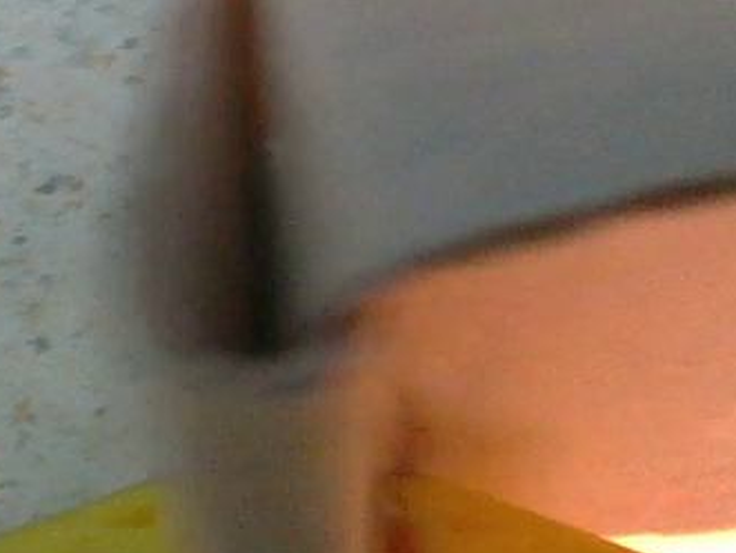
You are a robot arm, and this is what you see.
Prompt: Given the spot at (10, 254) and the spot at (428, 538), return the one closer to the camera.
Response: the spot at (428, 538)

Prompt: Would you say the spot at (65, 183) sits under 7 inches away from the camera?
Response: yes

Prompt: How far is the spot at (136, 29) from where the picture was taken?
Response: ~5.1 inches

Prompt: Q: distance between the spot at (152, 332) and the spot at (428, 538)?
Response: ~2.2 inches

Prompt: From where this photo was taken, how far away is the spot at (65, 118)?
Response: ~4.8 inches

